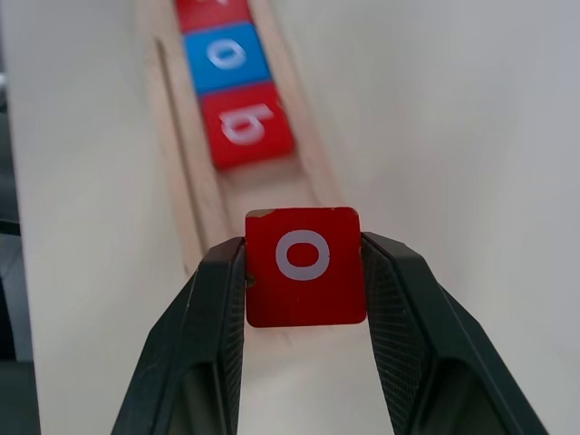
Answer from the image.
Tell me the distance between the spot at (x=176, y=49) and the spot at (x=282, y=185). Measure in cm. About 8.4 centimetres
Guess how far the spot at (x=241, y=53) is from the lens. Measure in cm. About 15.9 centimetres
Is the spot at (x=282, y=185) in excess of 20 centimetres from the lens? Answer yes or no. No
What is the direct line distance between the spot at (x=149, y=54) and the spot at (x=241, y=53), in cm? About 4.5 centimetres
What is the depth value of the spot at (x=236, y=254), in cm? About 8.6 centimetres
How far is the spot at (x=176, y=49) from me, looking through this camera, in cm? About 16.6 centimetres
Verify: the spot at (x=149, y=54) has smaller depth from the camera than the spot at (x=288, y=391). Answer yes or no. No
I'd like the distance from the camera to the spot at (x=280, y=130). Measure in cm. About 15.0 centimetres
